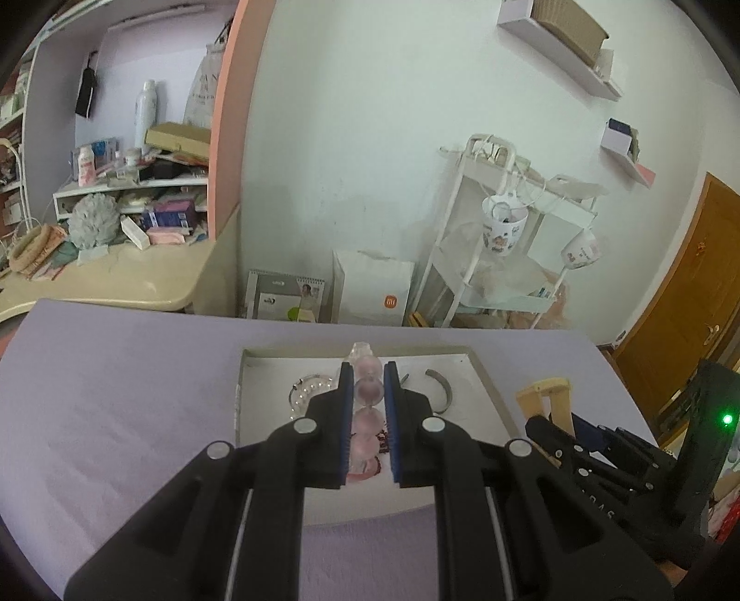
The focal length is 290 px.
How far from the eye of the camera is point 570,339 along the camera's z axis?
1.671ft

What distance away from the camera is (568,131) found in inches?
26.92

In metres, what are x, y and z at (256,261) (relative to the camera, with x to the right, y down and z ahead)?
(-0.338, -0.123, 0.811)

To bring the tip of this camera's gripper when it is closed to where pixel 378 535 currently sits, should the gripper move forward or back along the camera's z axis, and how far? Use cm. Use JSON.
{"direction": "forward", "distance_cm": 5.2}

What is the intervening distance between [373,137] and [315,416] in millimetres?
734

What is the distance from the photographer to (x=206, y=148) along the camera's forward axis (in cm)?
44.0

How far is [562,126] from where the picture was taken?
67.3 cm

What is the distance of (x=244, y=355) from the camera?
0.928 ft

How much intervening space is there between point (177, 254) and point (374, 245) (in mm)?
573

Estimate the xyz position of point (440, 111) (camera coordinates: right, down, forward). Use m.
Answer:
(0.196, -0.513, 0.624)

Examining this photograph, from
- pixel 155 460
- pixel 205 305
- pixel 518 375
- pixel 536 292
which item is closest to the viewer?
pixel 155 460

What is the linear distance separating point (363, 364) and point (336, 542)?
0.587 feet

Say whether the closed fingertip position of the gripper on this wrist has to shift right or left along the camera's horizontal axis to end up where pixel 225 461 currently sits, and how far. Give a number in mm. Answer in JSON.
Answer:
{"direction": "left", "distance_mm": 35}

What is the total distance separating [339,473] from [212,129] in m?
0.519

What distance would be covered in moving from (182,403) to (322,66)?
729 millimetres

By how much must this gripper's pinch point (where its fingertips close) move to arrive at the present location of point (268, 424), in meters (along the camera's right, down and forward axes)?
(-0.096, 0.083, 0.112)

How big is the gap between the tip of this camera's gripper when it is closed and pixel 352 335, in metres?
0.247

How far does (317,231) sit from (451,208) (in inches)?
15.28

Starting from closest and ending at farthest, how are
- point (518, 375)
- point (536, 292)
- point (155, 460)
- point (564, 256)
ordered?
point (155, 460)
point (518, 375)
point (564, 256)
point (536, 292)

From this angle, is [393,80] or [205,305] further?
[393,80]

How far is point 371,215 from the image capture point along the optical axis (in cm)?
79.8

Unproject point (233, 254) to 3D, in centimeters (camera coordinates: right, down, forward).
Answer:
(-36.2, -12.9, 69.7)

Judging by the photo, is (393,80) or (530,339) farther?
(393,80)

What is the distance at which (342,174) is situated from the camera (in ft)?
2.310

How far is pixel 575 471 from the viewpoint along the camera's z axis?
0.105 m

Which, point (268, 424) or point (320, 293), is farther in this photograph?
point (320, 293)

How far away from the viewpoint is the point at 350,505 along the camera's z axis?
20.1 centimetres
